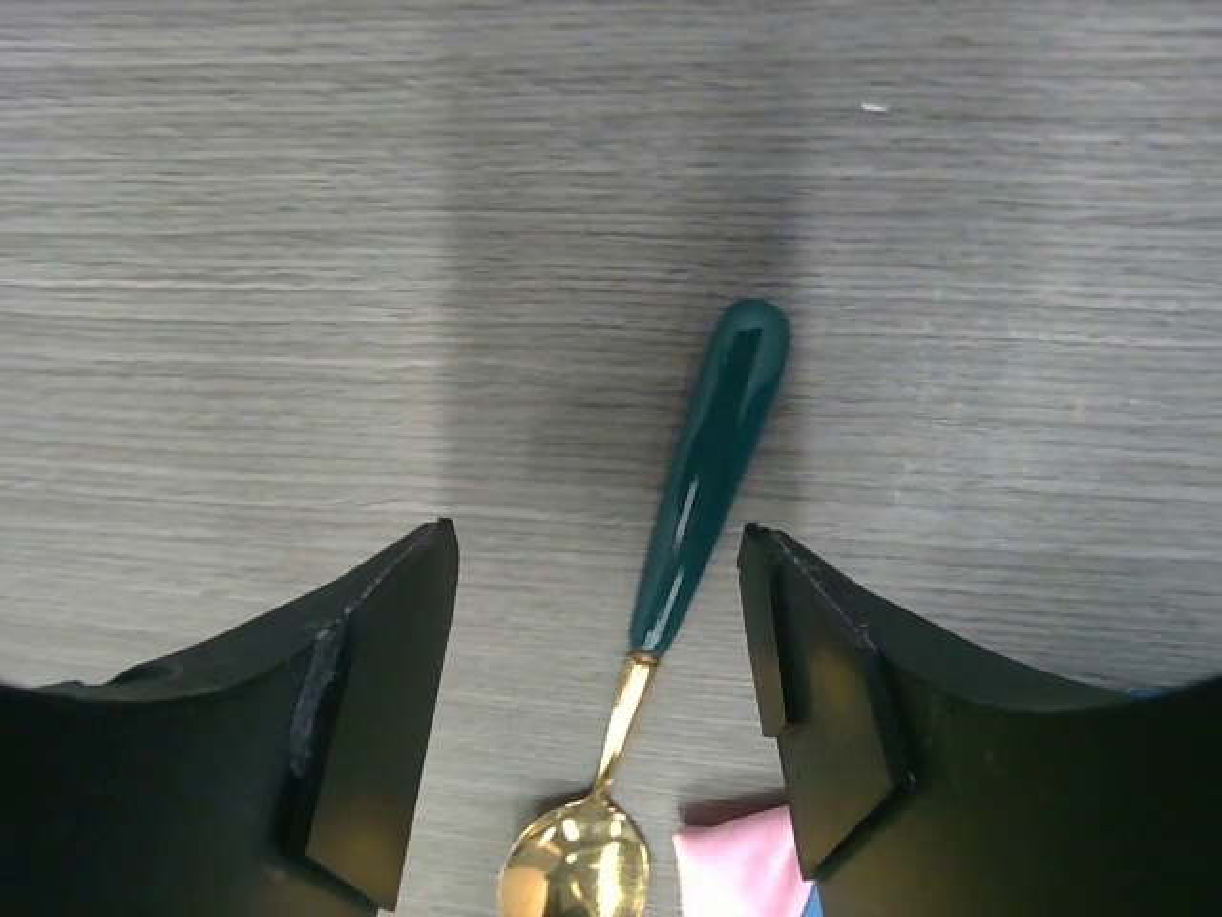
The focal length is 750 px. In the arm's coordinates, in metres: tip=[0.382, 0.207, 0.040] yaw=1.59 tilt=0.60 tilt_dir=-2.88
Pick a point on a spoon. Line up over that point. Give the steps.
Spoon: pixel (579, 864)
Going straight down, the gripper lands at: (618, 506)
Gap right in the picture ≈ -0.008 m
Gap up in the picture ≈ -0.094 m
Picture right, in the arm's axes = (cos(yaw), sin(yaw)) = (cos(1.59), sin(1.59)) = (-0.019, 1.000)
Picture up, in the arm's axes = (-sin(yaw), cos(yaw)) = (-1.000, -0.019)
Move = gap right · picture right + gap up · picture up = -0.008 · (-0.019, 1.000) + (-0.094) · (-1.000, -0.019) = (0.094, -0.006) m
Target = tip + move = (0.382, 0.207) + (0.094, -0.006) = (0.476, 0.201) m
Length of the move = √(0.094² + (-0.006)²) = 0.094 m
Already lined up (within 0.02 m)? 0.094 ≥ 0.02, so no
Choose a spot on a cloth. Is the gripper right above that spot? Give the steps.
Cloth: pixel (736, 864)
Going straight down, the gripper lands at: (618, 506)
Gap right in the picture ≈ 0.032 m
Gap up in the picture ≈ -0.092 m
Picture right, in the arm's axes = (cos(yaw), sin(yaw)) = (cos(1.59), sin(1.59)) = (-0.019, 1.000)
Picture up, in the arm's axes = (-sin(yaw), cos(yaw)) = (-1.000, -0.019)
Move = gap right · picture right + gap up · picture up = 0.032 · (-0.019, 1.000) + (-0.092) · (-1.000, -0.019) = (0.091, 0.034) m
Target = tip + move = (0.382, 0.207) + (0.091, 0.034) = (0.473, 0.241) m
Length of the move = √(0.091² + 0.034²) = 0.097 m
Lined up (within 0.02 m)? 0.097 ≥ 0.02, so no
